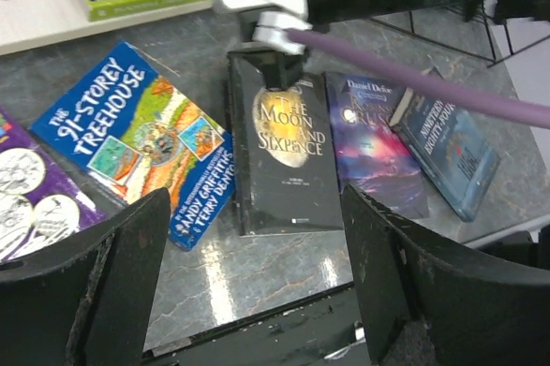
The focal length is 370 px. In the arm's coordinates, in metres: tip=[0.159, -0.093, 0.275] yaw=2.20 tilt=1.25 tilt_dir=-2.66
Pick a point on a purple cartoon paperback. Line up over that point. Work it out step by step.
Purple cartoon paperback: at (11, 196)
Spot straight below the gripper: (156, 246)
Error right in the image ≈ -0.134 m
Error up in the image ≈ 0.038 m
Image right, in the arm's axes = (cos(yaw), sin(yaw)) = (cos(2.20), sin(2.20)) = (-0.589, 0.808)
Image up, in the arm's axes = (-sin(yaw), cos(yaw)) = (-0.808, -0.589)
Move = error right × image right + error up × image up = -0.134 × (-0.589, 0.808) + 0.038 × (-0.808, -0.589) = (0.048, -0.131) m
Goal = tip + move = (0.159, -0.093) + (0.048, -0.131) = (0.207, -0.224) m
Length of the move = √(0.048² + (-0.131)²) = 0.140 m
Lined up to begin with (within 0.02 m)? 0.140 ≥ 0.02, so no
